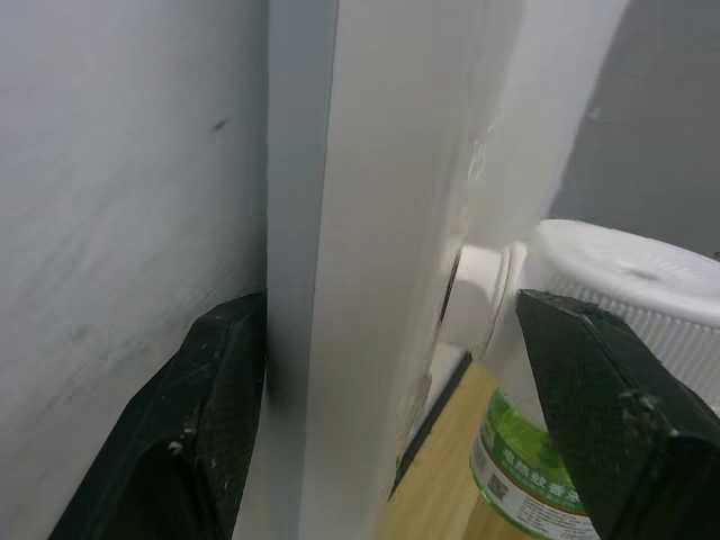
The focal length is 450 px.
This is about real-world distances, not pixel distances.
Measure the straight-line distance from the spot at pixel (632, 524) to the spot at pixel (146, 348).
0.075 meters.
How far into the scene is the spot at pixel (146, 348), counting from the camera?
0.069 meters.
I'm wondering how far the spot at pixel (90, 298) is from the spot at pixel (187, 318).
0.015 meters.
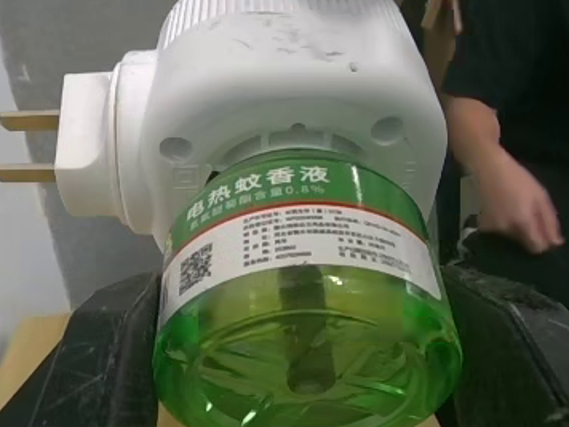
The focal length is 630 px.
Measure the straight-line distance from the spot at pixel (163, 325) to the spot at pixel (354, 179).
0.031 meters.
How far into the scene is the spot at pixel (354, 179), counting from the camera?
0.084 meters.
I'm wondering how far the spot at pixel (222, 207) is from the spot at pixel (286, 2).
0.047 meters.
